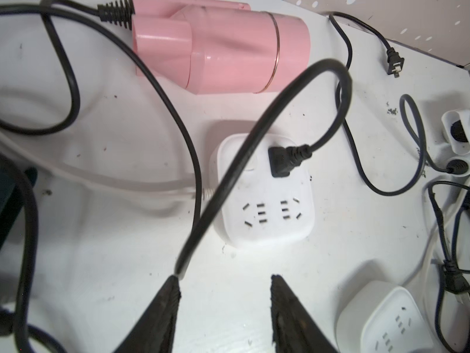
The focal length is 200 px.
Give me the side offset to the white power strip near <382, 324>, measured from the fingertips.
[A] 15.4 cm left
[B] 15.4 cm right
Answer:
B
For the next grasp on the small black plug near <396, 61>, shift left or shift right?
[A] left
[B] right
Answer:
B
Before approaching the pink blow dryer, how far must I move horizontally and vertically to be lined up?
[A] 0.4 cm left, 10.0 cm up
[B] 0.4 cm left, 10.0 cm down
Answer:
A
How much does the wrist need to advance for the fingertips to be even with the pink blow dryer?
[A] 8.3 cm
[B] 11.7 cm
Answer:
B
Suppose you drive the end effector forward by 20 cm. Would you still come up short of the small black plug near <396, 61>?
[A] No
[B] Yes
Answer:
B
How far does the arm still need to advance before the fingertips are even with the white power strip near <382, 324>?
[A] 7.4 cm
[B] 4.7 cm
Answer:
B
Up or down, and how much, to bring the fingers in line with the small black plug near <396, 61> in the wrist camera picture?
[A] 9.3 cm down
[B] 9.3 cm up
Answer:
B
